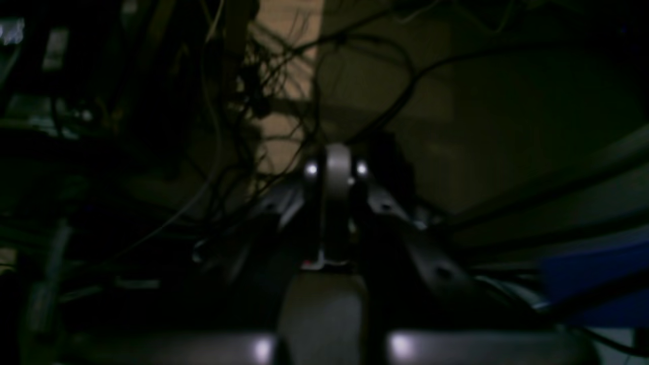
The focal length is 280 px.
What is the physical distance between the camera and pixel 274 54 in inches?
36.94

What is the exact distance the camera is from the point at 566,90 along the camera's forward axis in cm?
88.8

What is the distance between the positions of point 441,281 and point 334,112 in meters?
0.84

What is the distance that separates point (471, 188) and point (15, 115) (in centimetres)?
104.6

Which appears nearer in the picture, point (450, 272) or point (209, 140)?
point (450, 272)

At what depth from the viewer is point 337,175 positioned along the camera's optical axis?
10.0cm

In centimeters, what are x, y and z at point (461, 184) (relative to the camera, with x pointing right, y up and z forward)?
(37.6, 0.3, 79.0)

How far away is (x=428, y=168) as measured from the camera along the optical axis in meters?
0.81

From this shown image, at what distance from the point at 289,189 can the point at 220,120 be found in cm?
82.9

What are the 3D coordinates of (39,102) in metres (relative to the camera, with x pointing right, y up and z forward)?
(-0.528, 0.151, 0.490)

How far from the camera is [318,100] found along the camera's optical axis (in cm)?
87.4

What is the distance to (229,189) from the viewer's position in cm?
75.9

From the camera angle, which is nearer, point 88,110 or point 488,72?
point 88,110

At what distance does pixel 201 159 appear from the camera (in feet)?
2.58

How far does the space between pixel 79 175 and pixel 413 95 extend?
1.00 metres

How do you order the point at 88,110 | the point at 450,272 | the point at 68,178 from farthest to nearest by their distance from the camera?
the point at 68,178 → the point at 88,110 → the point at 450,272

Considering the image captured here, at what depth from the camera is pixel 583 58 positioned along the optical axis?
92.3 centimetres

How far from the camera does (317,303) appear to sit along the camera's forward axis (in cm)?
66.8

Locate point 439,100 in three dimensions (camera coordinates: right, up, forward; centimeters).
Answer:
(35.2, 27.2, 88.2)

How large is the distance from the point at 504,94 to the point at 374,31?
484mm

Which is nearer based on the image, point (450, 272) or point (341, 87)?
point (450, 272)

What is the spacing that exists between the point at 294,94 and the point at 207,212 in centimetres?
44.7

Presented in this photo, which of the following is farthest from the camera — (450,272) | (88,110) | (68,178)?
(68,178)
